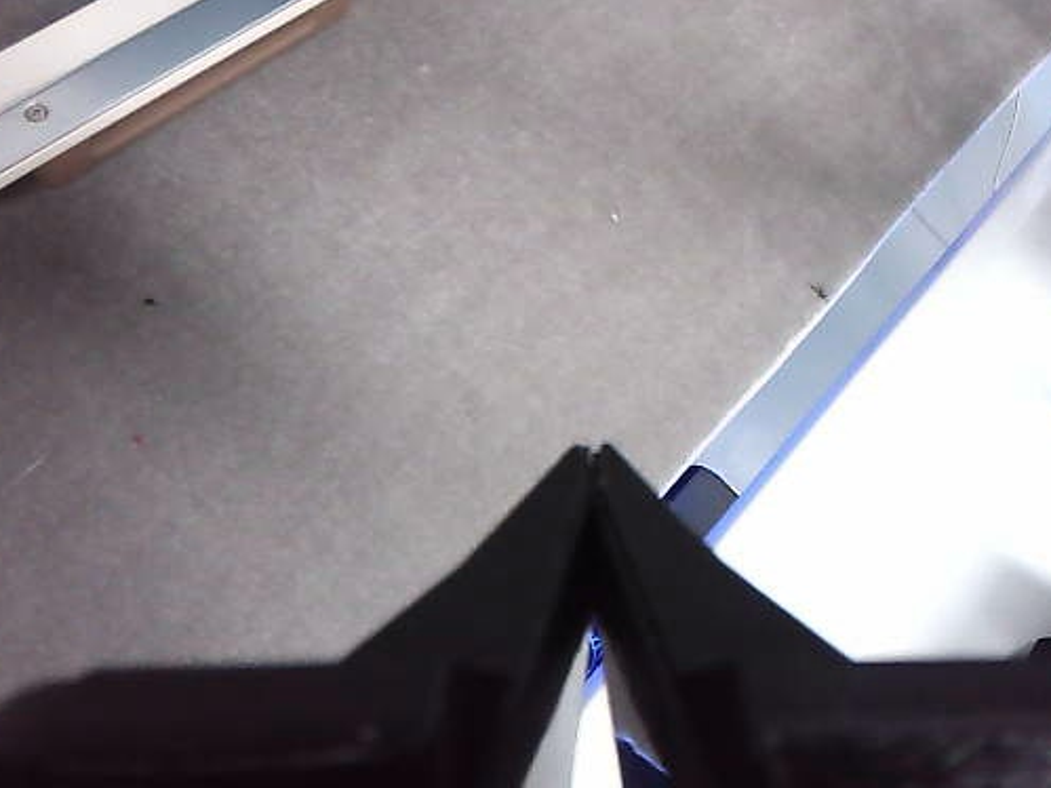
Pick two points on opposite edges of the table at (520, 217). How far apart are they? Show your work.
Real size ≈ 22.9 cm
Edges: (339, 19), (711, 427)
Apparent size = √((711 − 339)² + (427 − 19)²) = 552 px
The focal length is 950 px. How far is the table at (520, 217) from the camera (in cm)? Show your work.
Distance from the camera = focal length × real size / apparent size = 950 × 22.9 / 552 = 39.4 cm
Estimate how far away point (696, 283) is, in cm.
40.8
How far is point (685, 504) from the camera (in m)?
0.390
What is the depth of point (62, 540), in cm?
31.0
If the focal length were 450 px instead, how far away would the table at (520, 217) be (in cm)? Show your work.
Distance from the camera = focal length × real size / apparent size = 450 × 22.9 / 552 = 18.7 cm
